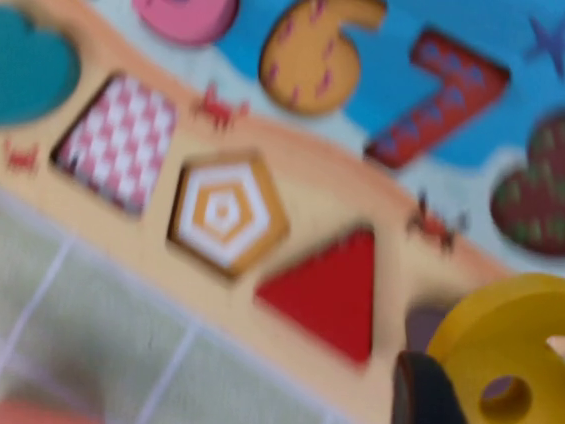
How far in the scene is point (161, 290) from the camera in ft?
0.583

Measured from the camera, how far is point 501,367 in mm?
112

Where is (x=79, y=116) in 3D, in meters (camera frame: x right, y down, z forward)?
(-0.061, -0.029, 0.181)

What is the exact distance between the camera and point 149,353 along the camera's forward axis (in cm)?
17.9

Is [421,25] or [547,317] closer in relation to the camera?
[547,317]

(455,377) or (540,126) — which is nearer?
(455,377)

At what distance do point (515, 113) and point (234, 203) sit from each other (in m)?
0.081

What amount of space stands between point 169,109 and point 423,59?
74mm

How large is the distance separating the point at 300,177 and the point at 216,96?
3.4 centimetres

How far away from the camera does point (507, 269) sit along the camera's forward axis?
0.167 meters

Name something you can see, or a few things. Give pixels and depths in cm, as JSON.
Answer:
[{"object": "red triangle", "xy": [329, 293], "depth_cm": 16.4}]

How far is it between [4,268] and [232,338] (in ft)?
0.245

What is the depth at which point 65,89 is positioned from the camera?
6.94 inches

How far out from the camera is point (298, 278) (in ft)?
0.546

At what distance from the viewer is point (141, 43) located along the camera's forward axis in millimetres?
179

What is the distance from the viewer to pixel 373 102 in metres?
0.172

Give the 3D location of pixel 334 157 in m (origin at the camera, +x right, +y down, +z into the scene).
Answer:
(0.015, -0.015, 0.172)
